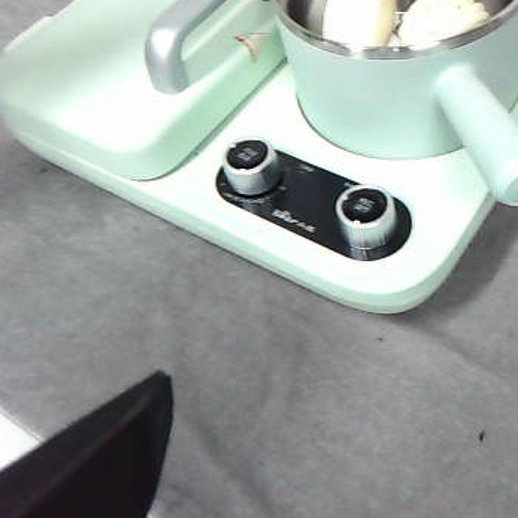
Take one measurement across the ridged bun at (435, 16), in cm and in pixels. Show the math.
Real size ≈ 5.1 cm
Opposite edges: (397, 31), (476, 0)
Apparent size = √((476 - 397)² + (31 - 0)²) = 85 px
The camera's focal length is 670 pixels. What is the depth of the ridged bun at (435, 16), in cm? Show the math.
Distance from the camera = focal length · real size / apparent size = 670 · 5.1 / 85 = 40.2 cm
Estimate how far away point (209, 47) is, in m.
0.439
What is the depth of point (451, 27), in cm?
40.4
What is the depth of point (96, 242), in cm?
47.8
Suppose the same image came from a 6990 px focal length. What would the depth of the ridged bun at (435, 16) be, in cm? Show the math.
Distance from the camera = focal length · real size / apparent size = 6990 · 5.1 / 85 = 419.4 cm
